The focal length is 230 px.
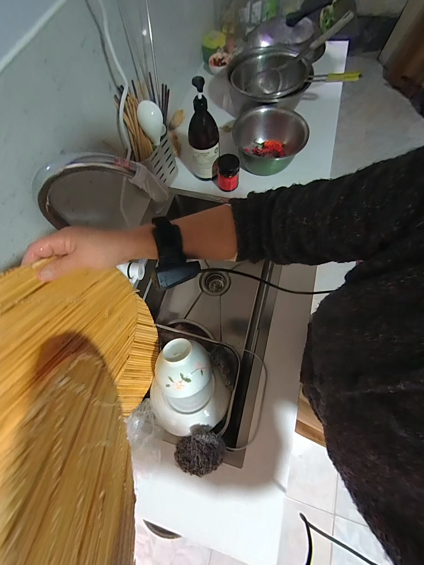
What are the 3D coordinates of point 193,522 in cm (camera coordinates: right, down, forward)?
(-3.6, 47.5, 44.6)

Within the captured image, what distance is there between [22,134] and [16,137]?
0.041ft

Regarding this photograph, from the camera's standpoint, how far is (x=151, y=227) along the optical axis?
306 mm

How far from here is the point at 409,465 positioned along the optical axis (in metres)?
0.17

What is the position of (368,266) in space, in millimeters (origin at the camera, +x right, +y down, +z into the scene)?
(157, -17, 226)

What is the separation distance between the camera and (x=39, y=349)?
0.29 metres

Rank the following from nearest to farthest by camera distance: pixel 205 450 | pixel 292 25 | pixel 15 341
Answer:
pixel 15 341 < pixel 205 450 < pixel 292 25

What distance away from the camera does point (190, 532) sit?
1.439 feet

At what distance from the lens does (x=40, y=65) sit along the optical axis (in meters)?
0.36

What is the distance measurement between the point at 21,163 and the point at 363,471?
2.031 feet

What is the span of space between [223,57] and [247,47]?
104mm

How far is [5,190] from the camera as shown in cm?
36.0

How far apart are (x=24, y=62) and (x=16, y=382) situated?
465 mm

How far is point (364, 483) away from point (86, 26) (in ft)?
2.65

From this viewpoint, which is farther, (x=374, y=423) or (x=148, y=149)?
(x=148, y=149)

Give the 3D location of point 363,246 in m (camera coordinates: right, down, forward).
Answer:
(0.156, -0.037, 0.232)

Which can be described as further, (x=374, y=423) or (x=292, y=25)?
(x=292, y=25)

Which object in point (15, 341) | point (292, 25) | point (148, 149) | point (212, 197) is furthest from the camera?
point (292, 25)

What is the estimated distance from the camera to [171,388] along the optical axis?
0.49 metres

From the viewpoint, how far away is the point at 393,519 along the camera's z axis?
19.4cm

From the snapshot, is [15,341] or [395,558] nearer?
[395,558]

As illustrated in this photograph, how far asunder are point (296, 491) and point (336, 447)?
109.1cm

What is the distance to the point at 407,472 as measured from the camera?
0.567ft
